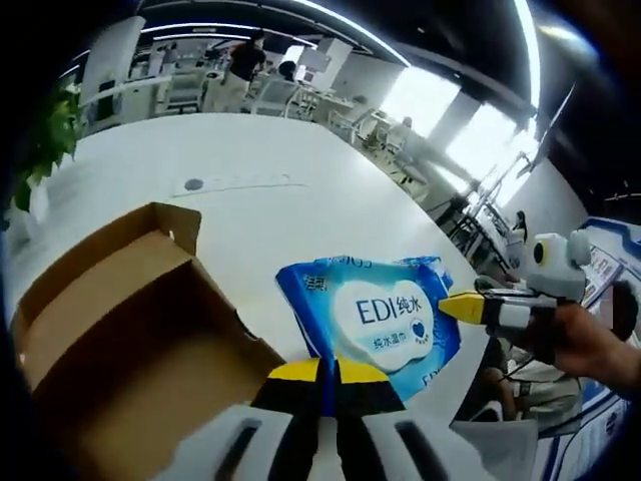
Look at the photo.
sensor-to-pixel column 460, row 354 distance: 328mm
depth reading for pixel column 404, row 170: 2334mm
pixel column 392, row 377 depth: 122mm
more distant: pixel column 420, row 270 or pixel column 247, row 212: pixel column 247, row 212
